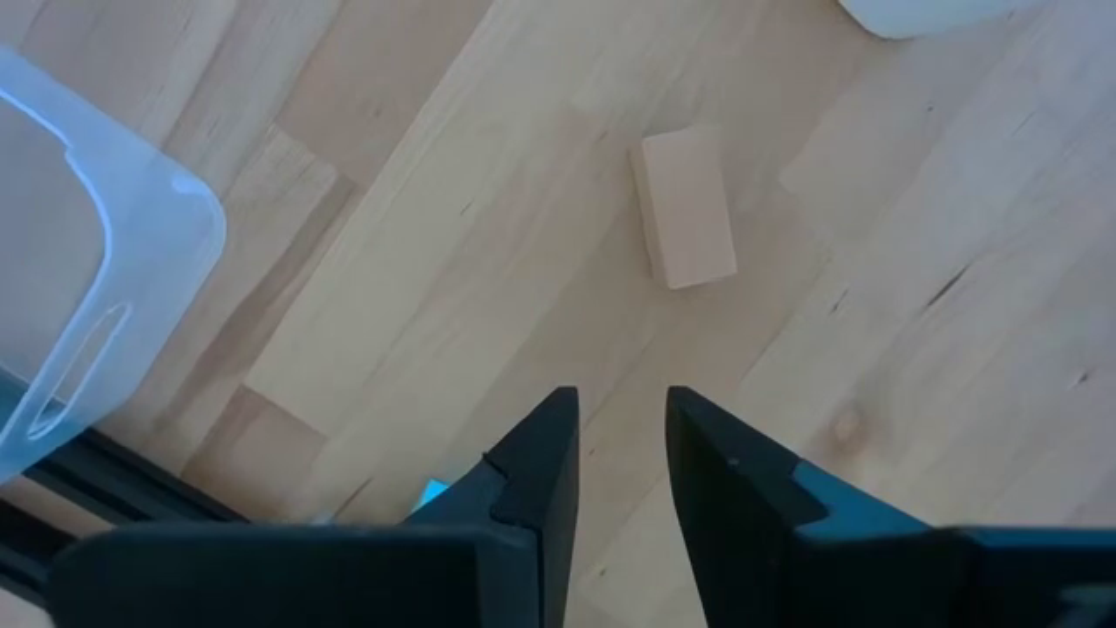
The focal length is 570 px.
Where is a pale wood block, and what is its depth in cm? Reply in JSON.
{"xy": [675, 157], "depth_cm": 22.6}
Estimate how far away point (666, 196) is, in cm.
22.9
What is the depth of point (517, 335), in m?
0.261
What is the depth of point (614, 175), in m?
0.251
